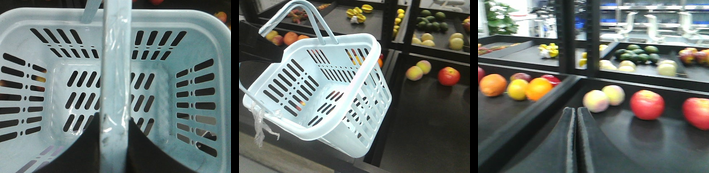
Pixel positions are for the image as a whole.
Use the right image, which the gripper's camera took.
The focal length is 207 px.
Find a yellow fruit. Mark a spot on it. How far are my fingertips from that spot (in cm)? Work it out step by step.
Where the fingertips would meet: at (576, 123), depth: about 12.0 cm
Yellow fruit: at (518, 89), depth: about 77.7 cm
Forward = object depth - fingertip depth = 77.7 - 12.0 = 65.7 cm
Right of the fingertips: about -21.6 cm
Down from the fingertips: about 3.7 cm
Total distance = sqrt(forward^2 + right^2 + down^2) = sqrt(65.7^2 + (-21.6)^2 + 3.7^2) = 69.3 cm
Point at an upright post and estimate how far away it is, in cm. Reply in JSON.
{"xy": [565, 23], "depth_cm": 86.4}
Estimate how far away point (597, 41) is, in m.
0.839
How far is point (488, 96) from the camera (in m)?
0.847
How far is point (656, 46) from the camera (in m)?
1.492
